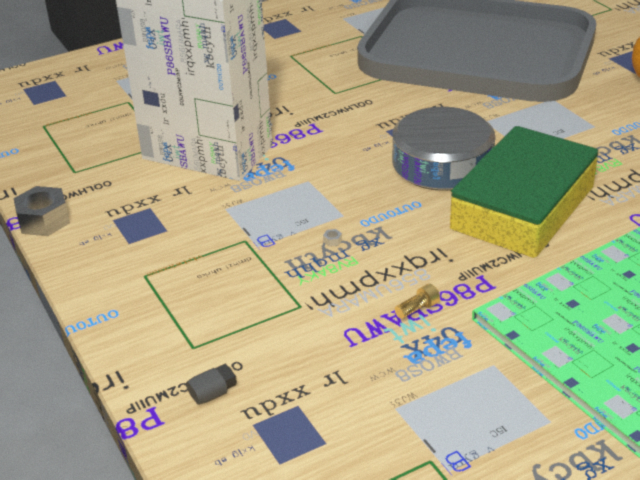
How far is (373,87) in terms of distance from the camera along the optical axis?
99.3cm

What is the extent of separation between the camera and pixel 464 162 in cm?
83.1

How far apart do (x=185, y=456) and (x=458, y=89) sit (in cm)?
49.2

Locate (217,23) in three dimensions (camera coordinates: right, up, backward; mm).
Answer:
(-78, 164, -788)

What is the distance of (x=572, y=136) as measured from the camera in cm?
91.0

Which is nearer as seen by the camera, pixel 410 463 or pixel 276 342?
pixel 410 463

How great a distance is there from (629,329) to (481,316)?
0.322 feet

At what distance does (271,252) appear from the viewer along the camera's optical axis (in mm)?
792

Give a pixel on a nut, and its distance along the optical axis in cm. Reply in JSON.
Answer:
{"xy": [41, 211], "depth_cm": 81.1}

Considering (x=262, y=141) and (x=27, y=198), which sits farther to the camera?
(x=262, y=141)

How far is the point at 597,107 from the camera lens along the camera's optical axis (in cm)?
94.8

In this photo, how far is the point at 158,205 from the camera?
84.8 centimetres

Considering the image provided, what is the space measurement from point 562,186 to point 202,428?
32.9 centimetres

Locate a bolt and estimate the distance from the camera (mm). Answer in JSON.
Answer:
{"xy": [419, 300], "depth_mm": 724}

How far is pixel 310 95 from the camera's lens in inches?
38.80

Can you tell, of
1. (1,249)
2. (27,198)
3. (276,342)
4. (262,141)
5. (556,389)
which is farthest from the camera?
(1,249)

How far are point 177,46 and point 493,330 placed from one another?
1.092 feet

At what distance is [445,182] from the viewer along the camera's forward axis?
2.756ft

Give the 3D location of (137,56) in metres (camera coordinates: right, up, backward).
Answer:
(-0.148, 0.148, -0.840)
